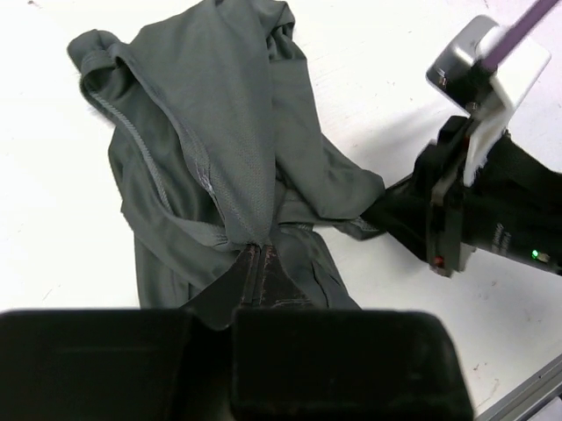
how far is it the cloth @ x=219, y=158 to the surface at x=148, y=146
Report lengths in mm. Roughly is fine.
73 millimetres
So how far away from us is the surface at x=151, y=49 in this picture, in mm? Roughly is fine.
276 millimetres
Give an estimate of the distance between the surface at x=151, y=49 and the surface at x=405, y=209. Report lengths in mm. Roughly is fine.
238 millimetres
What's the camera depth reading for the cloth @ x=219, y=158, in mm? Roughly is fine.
238 millimetres
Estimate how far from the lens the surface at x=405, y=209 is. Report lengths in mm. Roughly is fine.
264 millimetres
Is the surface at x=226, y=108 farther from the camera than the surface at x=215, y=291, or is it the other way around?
the surface at x=226, y=108
